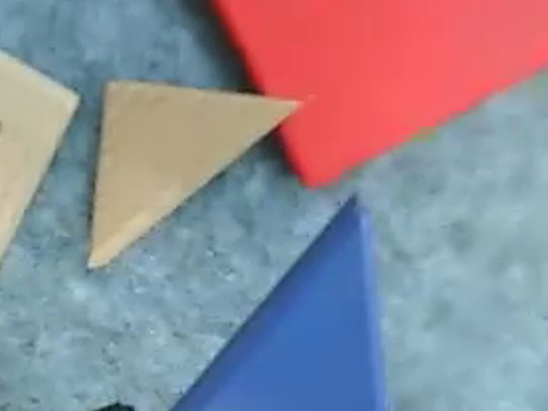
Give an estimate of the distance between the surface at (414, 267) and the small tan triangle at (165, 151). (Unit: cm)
~5.5 cm.
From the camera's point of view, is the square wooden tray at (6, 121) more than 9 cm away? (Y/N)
Y.
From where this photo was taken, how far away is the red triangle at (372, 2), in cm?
~16.1 cm.
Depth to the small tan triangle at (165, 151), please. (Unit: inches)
~6.2 in.
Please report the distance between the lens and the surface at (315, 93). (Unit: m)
~0.162 m.
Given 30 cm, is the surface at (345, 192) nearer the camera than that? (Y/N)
Y.
